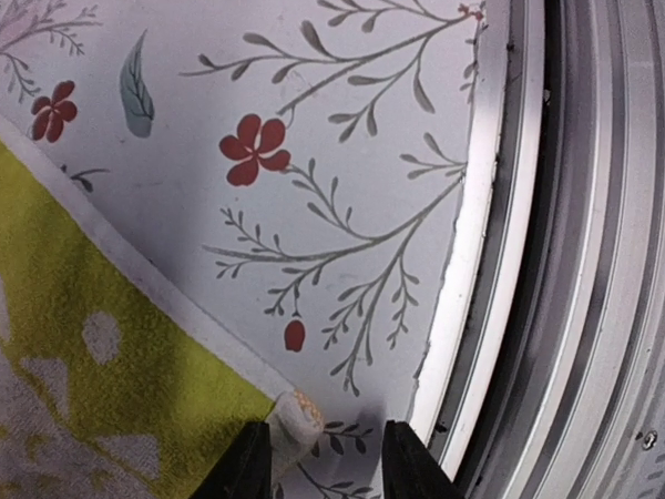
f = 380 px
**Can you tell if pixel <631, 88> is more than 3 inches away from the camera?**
yes

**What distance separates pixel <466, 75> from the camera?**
roughly 9.8 centimetres

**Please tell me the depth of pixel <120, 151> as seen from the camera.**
roughly 8.7 centimetres

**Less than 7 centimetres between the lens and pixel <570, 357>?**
no

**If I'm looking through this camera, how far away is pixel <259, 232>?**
roughly 9.4 centimetres

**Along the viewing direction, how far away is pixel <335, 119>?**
roughly 9.4 centimetres

